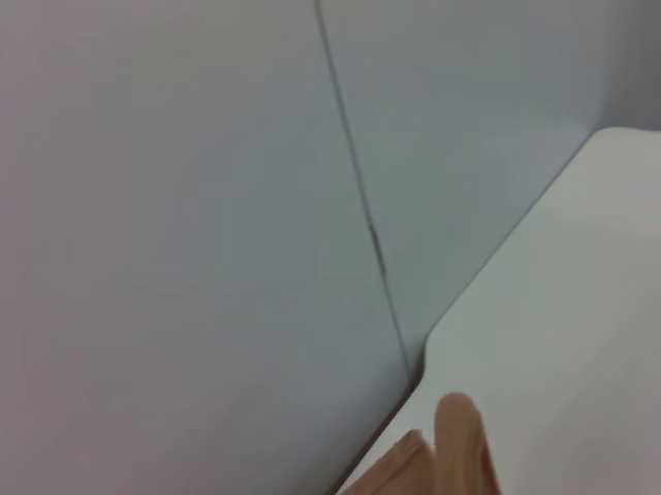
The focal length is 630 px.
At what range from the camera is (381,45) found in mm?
429

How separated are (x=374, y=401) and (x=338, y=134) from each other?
257mm

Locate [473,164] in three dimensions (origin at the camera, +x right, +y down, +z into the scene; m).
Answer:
(0.136, -0.077, 0.570)

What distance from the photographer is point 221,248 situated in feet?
1.23

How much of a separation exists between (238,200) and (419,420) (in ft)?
0.87

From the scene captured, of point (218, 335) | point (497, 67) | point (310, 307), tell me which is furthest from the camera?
point (497, 67)

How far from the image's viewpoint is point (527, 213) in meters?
0.69

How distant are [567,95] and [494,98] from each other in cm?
15.7

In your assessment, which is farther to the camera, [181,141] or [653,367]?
[653,367]

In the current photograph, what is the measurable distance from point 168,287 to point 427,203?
0.26 meters

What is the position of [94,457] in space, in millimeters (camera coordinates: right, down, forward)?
(-126, 115, 352)

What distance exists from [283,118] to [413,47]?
13.2cm

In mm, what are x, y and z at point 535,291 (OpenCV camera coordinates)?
(202, 40, 601)

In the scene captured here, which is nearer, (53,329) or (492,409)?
(53,329)

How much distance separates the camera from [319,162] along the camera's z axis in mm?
417

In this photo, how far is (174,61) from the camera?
1.039ft

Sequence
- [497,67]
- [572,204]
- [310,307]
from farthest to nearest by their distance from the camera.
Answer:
[572,204]
[497,67]
[310,307]

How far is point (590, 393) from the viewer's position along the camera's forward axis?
1.658 ft

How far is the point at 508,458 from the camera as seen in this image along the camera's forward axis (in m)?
0.48

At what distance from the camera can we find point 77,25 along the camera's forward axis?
27.7cm

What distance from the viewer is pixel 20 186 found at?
0.28 m

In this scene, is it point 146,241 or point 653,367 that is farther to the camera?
point 653,367

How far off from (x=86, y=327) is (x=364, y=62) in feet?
0.79
